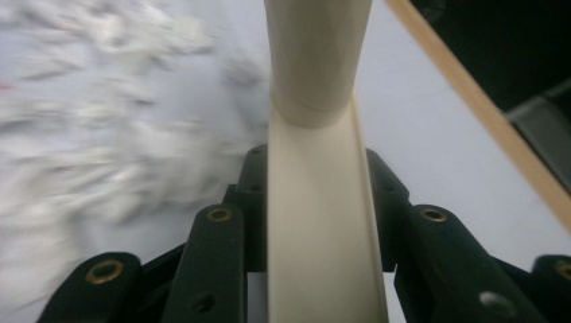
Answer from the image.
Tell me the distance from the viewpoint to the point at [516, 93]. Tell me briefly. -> Roughly 1291 millimeters.
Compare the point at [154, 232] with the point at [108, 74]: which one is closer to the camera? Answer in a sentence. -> That would be the point at [154, 232].
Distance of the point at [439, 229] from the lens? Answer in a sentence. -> Its depth is about 66 millimeters.
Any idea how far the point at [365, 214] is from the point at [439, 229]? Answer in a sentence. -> It's about 18 millimeters.
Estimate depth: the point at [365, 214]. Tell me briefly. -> Somewhere near 76 millimeters.
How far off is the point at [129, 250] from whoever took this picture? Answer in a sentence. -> The camera is 112 millimeters from the point at [129, 250].
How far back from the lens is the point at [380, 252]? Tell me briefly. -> 76 millimeters from the camera.
